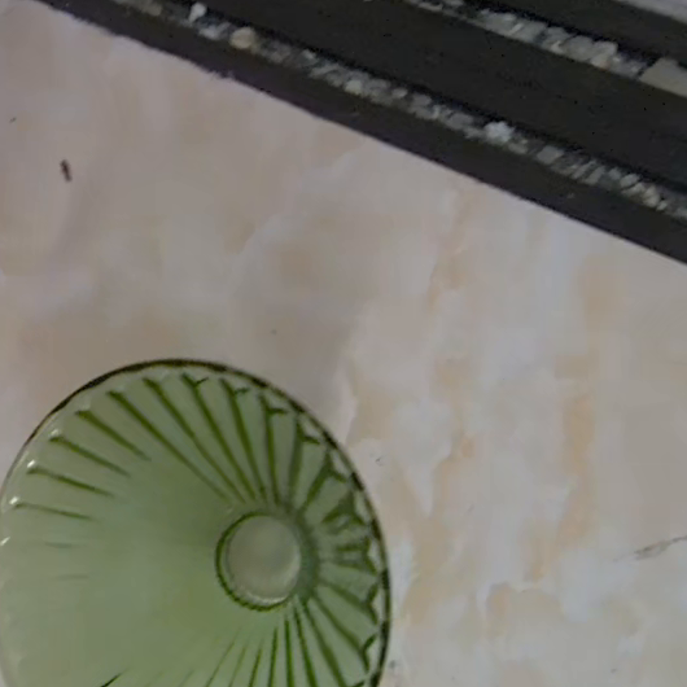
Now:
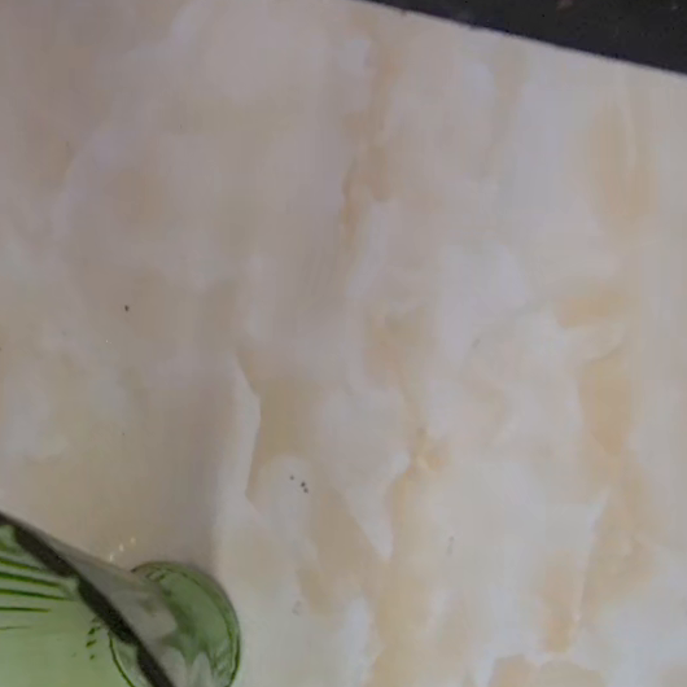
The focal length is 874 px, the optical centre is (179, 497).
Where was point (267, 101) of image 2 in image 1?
[388, 219]
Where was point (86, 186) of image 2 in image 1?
[259, 251]
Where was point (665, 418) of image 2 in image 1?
[611, 439]
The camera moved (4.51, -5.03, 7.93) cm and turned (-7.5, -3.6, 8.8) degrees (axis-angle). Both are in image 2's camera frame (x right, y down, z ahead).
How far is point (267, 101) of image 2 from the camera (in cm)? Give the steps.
Same point in image 1: (388, 219)
Lens distortion: small, but non-square pixels can throw off triangulation
Estimated depth: about 15.5 cm
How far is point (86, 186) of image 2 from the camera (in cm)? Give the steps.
Same point in image 1: (259, 251)
Lens distortion: small, but non-square pixels can throw off triangulation
Estimated depth: about 17.2 cm
